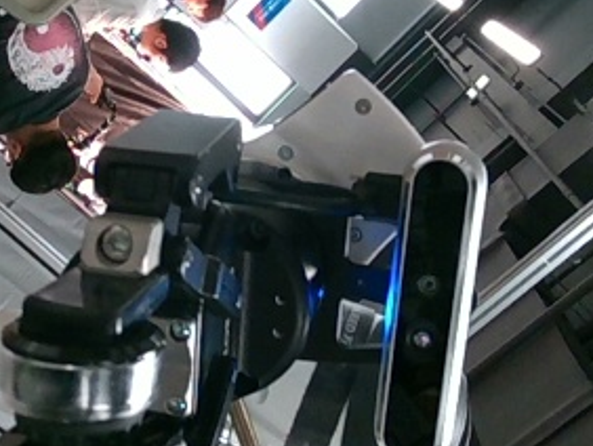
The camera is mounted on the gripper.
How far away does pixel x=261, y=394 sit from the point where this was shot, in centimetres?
Depth: 39.5 cm.
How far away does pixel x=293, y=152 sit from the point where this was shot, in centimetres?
Approximately 38.7 cm.
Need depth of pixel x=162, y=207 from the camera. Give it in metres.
I'd estimate 0.313 m.
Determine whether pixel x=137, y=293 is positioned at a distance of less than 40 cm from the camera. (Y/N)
Y
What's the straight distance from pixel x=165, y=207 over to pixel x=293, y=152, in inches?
About 3.6 in.
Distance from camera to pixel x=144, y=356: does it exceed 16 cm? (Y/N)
Y
